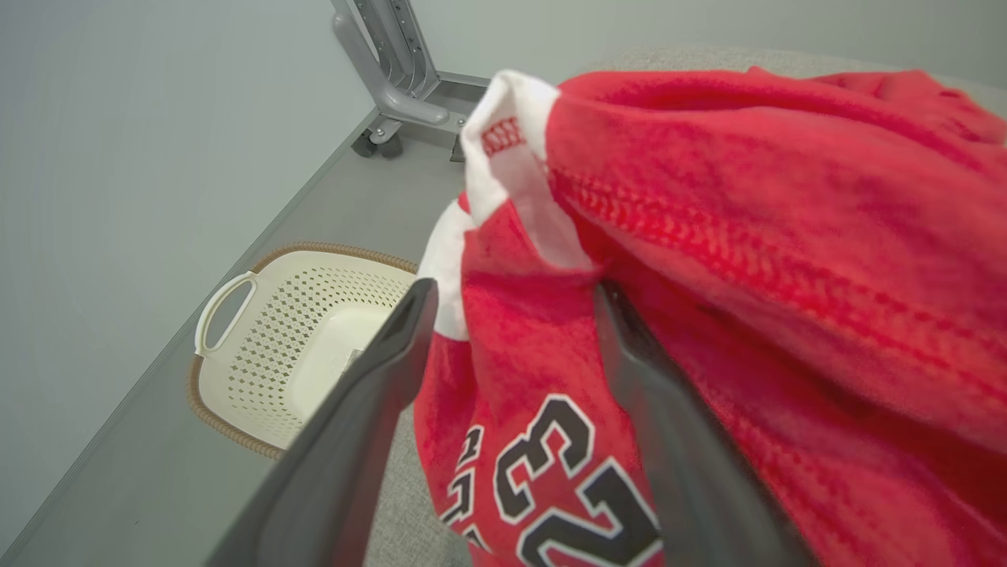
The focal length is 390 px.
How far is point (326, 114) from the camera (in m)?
0.667
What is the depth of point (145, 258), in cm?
50.5
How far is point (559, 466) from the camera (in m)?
0.084
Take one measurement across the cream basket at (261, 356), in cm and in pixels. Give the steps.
Real span ~ 25.2 cm
Endpoints: (209, 423), (346, 247)
Apparent span = sqrt((346 - 209)**2 + (423 - 247)**2) = 223 px
